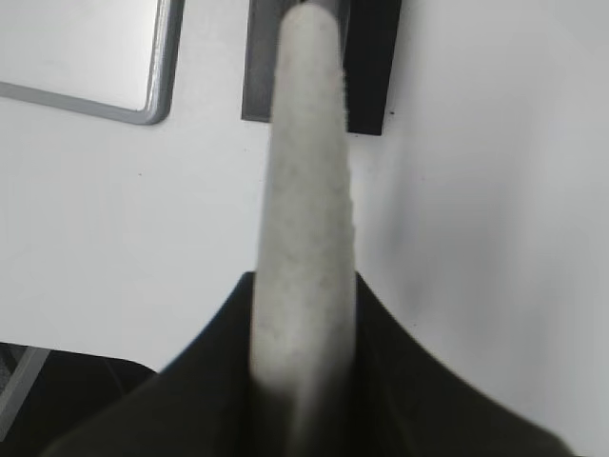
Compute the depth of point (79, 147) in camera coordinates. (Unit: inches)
10.8 in
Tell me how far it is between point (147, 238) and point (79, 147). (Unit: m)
0.066 m
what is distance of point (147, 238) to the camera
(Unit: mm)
286 mm
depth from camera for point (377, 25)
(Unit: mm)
246 mm
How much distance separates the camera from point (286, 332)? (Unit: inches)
3.4 in
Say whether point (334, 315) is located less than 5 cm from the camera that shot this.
no
